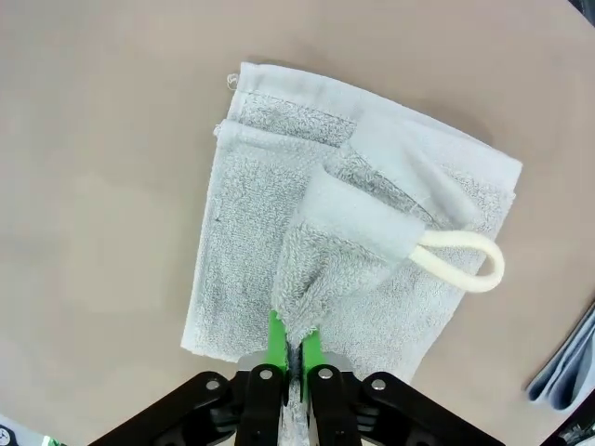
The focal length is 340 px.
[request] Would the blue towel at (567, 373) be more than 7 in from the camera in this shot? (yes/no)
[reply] yes
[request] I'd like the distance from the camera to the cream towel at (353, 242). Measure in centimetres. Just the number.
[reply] 14.8
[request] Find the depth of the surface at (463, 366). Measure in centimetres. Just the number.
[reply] 26.7
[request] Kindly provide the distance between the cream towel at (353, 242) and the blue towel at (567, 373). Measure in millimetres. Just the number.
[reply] 358
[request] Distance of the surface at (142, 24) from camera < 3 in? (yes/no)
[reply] no
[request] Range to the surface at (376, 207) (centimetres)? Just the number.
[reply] 14.7
